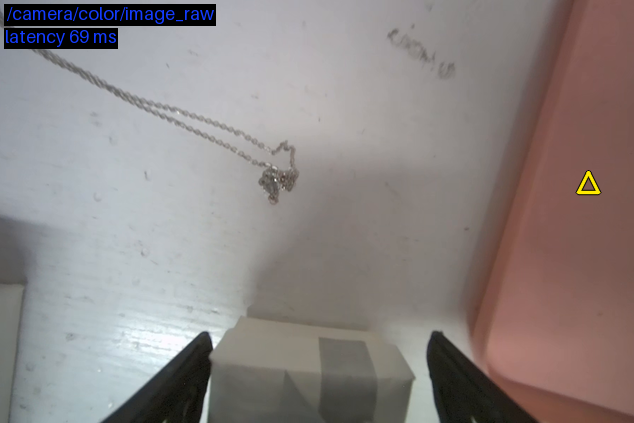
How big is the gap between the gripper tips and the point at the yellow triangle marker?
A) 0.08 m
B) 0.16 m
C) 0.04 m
B) 0.16 m
